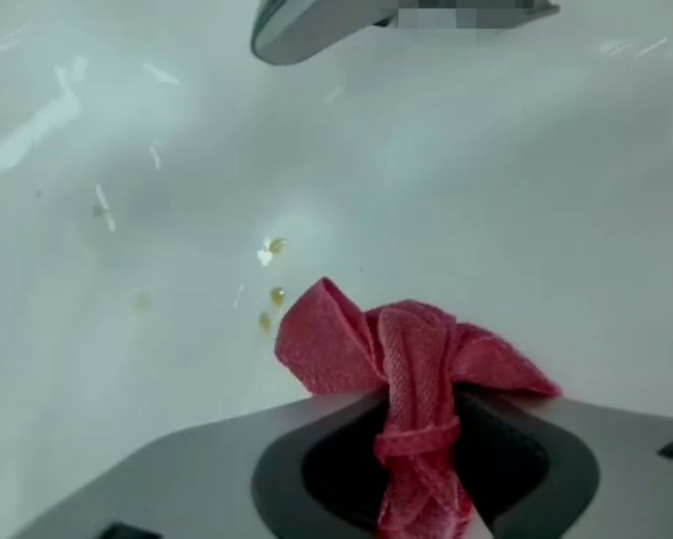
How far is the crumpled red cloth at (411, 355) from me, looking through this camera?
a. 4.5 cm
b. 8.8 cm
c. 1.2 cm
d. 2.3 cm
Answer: b
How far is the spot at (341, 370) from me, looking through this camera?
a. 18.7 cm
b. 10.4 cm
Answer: b
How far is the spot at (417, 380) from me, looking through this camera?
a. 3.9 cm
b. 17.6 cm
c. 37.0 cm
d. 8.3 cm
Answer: d
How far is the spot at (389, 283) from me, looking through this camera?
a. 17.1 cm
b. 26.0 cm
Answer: a
